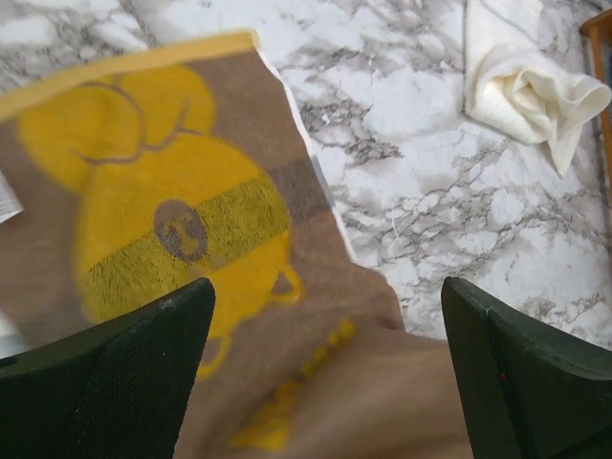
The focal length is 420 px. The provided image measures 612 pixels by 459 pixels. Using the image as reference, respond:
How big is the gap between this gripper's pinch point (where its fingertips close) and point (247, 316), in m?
0.172

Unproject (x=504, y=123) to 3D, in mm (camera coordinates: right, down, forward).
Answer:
(244, -130, 487)

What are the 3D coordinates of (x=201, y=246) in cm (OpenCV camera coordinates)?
(-7.2, 1.2, 29.9)

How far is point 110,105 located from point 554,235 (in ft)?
1.747

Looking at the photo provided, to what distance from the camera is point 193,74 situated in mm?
311

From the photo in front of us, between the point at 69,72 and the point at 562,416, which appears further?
the point at 69,72

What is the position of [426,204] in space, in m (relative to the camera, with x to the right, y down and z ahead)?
(0.124, -0.026, 0.416)

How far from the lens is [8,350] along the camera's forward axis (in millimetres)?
242

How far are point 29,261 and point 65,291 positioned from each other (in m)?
0.025

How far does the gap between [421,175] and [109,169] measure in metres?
0.282

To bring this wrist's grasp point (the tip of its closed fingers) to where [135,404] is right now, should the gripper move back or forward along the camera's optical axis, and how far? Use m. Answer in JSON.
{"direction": "back", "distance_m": 0.052}

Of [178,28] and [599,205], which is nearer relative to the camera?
[178,28]

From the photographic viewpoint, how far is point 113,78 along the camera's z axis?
0.285 meters

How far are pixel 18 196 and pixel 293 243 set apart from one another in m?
0.177

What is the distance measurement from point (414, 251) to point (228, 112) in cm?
21.4

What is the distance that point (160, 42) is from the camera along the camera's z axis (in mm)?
305

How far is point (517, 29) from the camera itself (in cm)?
54.7

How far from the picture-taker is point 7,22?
263 mm

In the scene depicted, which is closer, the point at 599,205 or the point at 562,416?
the point at 562,416

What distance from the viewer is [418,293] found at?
0.396 metres

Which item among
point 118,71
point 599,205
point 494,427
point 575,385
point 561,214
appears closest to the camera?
point 575,385

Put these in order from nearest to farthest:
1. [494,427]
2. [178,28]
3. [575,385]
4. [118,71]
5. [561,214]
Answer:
[575,385]
[494,427]
[118,71]
[178,28]
[561,214]

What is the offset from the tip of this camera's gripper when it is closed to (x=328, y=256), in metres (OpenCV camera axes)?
(0.012, 0.003, 0.201)

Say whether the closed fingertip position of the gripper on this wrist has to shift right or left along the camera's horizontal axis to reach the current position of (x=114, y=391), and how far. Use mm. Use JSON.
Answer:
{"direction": "left", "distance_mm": 47}

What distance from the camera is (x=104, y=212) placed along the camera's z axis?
10.74 inches

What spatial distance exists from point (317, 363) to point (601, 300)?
1.636ft

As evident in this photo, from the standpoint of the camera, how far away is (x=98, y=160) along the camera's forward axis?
27.5 centimetres
